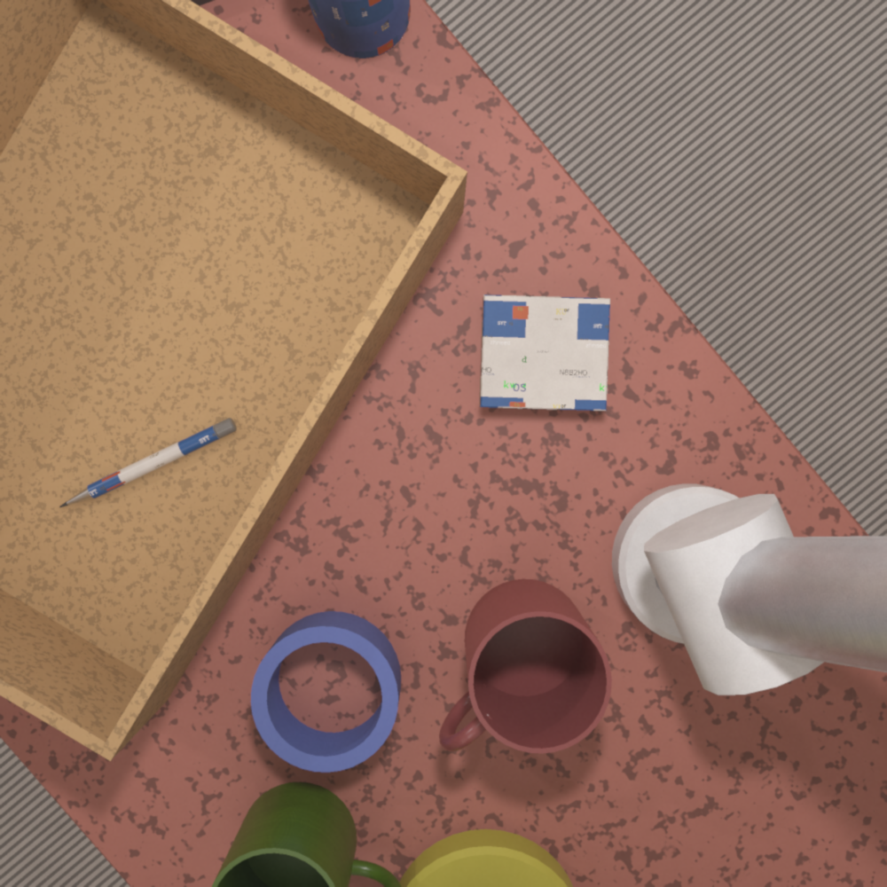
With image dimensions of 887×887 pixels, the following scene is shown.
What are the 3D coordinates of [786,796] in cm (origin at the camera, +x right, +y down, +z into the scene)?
(24.3, 25.0, 70.2)

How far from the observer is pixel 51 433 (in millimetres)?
690

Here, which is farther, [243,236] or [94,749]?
[243,236]

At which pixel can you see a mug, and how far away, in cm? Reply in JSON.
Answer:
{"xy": [529, 671], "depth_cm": 69.5}

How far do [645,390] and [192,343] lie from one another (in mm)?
316

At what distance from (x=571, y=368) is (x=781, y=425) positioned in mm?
780

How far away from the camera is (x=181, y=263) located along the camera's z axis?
0.685 meters

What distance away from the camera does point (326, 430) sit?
2.178 ft

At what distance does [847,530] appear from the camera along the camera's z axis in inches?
27.37

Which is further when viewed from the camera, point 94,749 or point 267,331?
point 267,331

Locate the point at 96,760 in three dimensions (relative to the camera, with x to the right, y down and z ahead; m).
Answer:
(-0.246, 0.224, 0.702)

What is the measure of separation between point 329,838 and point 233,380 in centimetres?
31.0

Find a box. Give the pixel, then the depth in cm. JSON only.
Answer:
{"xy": [545, 352], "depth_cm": 66.5}

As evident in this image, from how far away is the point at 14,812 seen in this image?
137.1 centimetres

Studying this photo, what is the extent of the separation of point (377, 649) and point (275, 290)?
0.254 metres

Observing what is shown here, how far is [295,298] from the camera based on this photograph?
2.252 ft

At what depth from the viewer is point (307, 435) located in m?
0.573

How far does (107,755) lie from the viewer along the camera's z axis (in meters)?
0.580

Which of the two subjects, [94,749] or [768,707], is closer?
[94,749]
